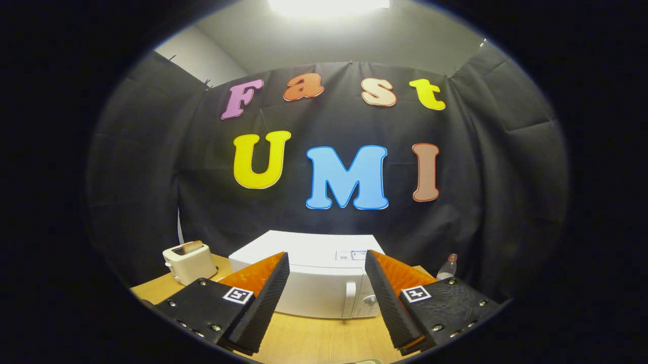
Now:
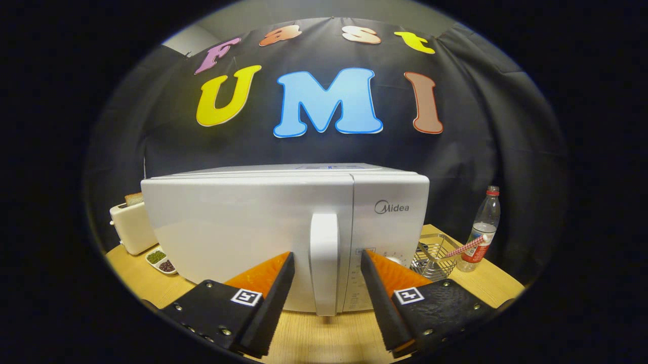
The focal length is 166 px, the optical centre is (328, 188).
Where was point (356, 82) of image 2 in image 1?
[372, 162]
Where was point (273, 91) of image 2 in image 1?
[303, 163]
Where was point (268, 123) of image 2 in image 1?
[301, 194]
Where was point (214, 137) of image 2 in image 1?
[251, 196]
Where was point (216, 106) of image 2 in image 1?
[254, 170]
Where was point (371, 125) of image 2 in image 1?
[380, 203]
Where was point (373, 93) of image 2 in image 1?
[384, 173]
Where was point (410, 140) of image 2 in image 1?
[410, 207]
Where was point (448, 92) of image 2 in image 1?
[450, 155]
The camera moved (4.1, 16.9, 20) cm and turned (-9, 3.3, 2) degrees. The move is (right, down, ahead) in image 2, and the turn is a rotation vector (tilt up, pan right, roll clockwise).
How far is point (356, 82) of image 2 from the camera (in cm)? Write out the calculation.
In image 1: (372, 162)
Lens distortion: too large to triangulate
Depth by eye ≈ 43.4 cm
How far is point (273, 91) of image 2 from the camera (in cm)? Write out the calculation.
In image 1: (303, 163)
Lens distortion: too large to triangulate
Depth by eye ≈ 44.8 cm
